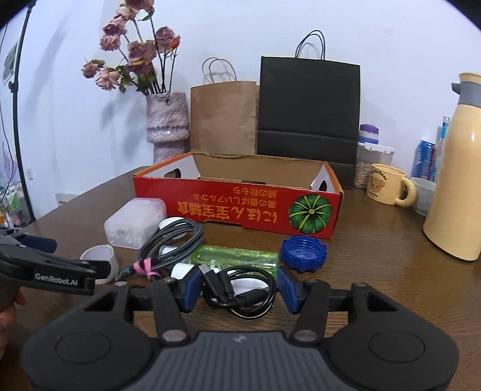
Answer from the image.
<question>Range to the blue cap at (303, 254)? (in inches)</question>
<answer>I'd estimate 9.7 in.</answer>
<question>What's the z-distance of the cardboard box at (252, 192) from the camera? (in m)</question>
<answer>Roughly 0.306 m.</answer>
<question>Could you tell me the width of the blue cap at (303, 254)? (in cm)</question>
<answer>My estimate is 5.3 cm.</answer>
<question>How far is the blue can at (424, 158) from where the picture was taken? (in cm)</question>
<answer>About 49.5 cm.</answer>
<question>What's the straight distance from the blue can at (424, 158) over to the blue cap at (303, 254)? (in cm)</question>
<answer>~59.6 cm</answer>
